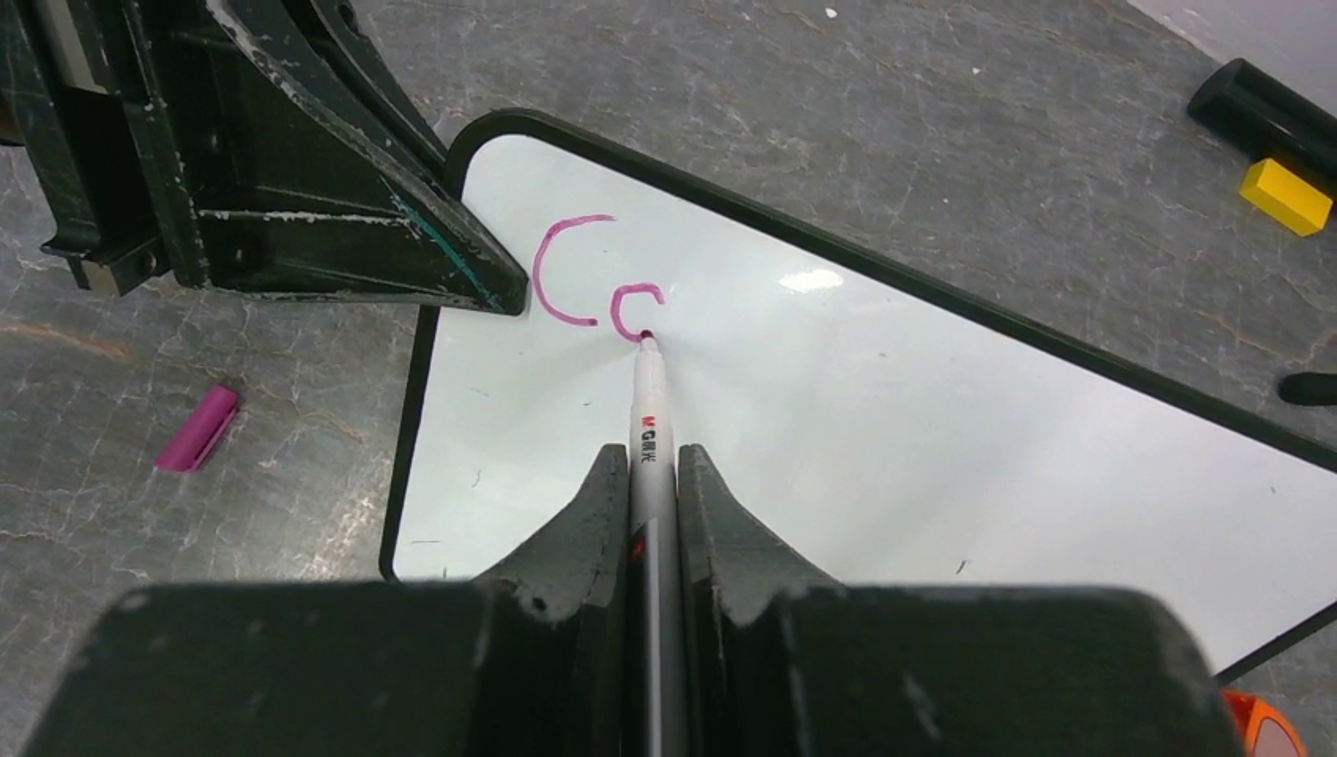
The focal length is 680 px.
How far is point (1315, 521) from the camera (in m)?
0.195
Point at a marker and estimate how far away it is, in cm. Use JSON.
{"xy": [656, 661], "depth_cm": 8.5}
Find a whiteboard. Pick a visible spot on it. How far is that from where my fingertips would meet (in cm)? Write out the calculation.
Where the fingertips would meet: pixel (659, 459), depth ~ 14.9 cm
Whiteboard: pixel (935, 456), depth ~ 20.5 cm
Ahead = object depth - fingertip depth = 20.5 - 14.9 = 5.6 cm
Right of the fingertips ~ 8.3 cm
Down from the fingertips ~ 0.6 cm
Total distance = sqrt(ahead**2 + right**2 + down**2) = sqrt(5.6**2 + 8.3**2 + 0.6**2) = 10.0 cm
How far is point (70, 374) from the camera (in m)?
0.300
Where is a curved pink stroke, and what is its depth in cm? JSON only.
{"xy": [563, 224], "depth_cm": 17.8}
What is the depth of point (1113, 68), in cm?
44.0
